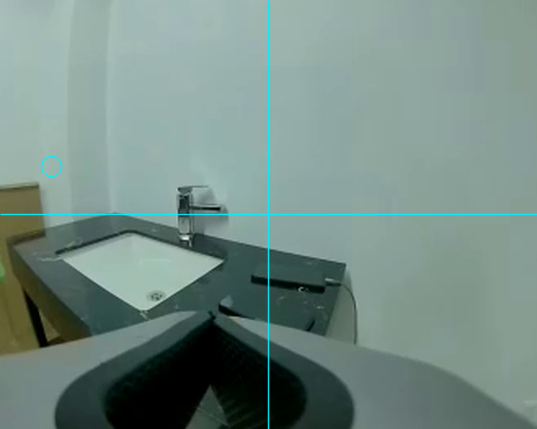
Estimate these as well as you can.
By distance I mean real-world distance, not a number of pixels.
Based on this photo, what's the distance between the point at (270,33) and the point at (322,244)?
0.592 m

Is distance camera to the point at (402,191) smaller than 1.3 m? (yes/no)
yes

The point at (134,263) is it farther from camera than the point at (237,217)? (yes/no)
no

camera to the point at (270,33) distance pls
0.582 m

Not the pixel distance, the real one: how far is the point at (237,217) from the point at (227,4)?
0.671 m

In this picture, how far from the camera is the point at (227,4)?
0.595 m

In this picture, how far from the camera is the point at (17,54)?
0.629 m

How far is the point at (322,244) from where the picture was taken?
0.669 m

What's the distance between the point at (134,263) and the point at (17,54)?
1.172 m

